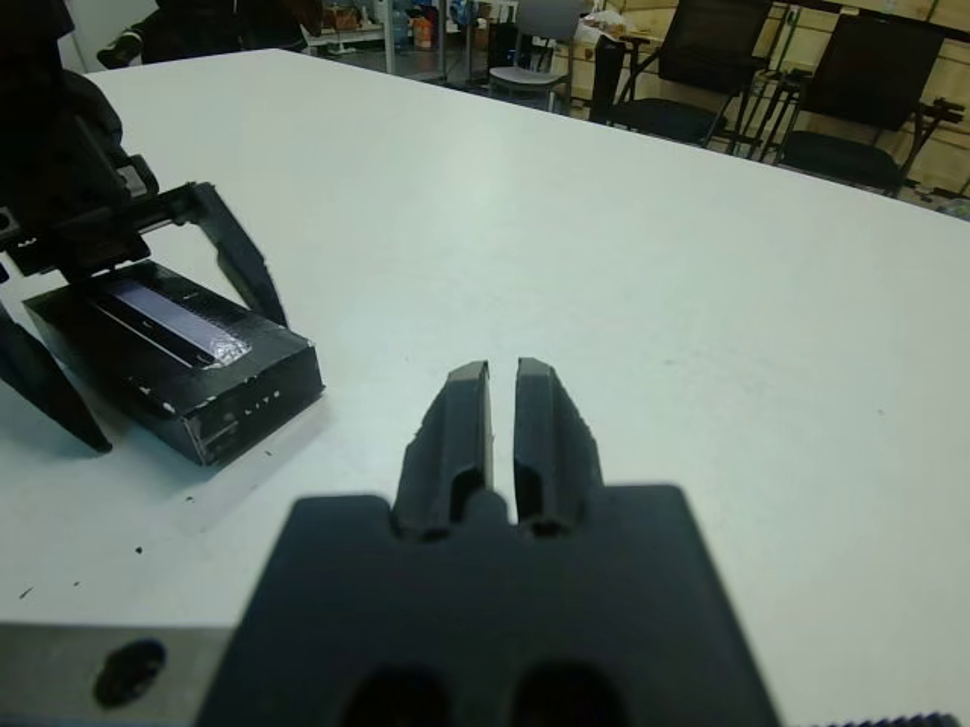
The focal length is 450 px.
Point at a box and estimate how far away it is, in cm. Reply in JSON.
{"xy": [200, 370], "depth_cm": 16.0}
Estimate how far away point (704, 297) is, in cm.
28.2
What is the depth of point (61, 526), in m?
0.14
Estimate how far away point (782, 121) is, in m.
1.97
